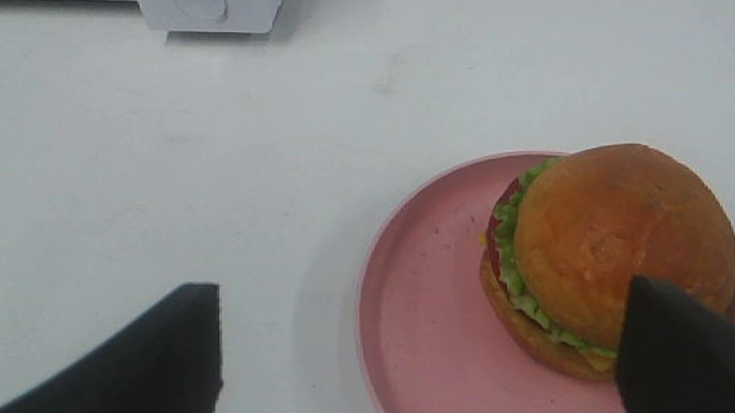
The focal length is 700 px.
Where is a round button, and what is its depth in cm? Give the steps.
Pixel: (201, 2)
Endpoints: (176, 1), (225, 1)
Size in the image = 225 - 176 = 49 px
True size ~ 3.5 cm
Distance = focal length * true size / size in the image = 700 * 3.5 / 49 = 50.0 cm
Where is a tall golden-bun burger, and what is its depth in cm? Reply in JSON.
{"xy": [595, 218], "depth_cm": 30.6}
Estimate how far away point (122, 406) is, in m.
0.083
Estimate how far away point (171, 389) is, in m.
0.097
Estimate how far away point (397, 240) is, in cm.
40.3
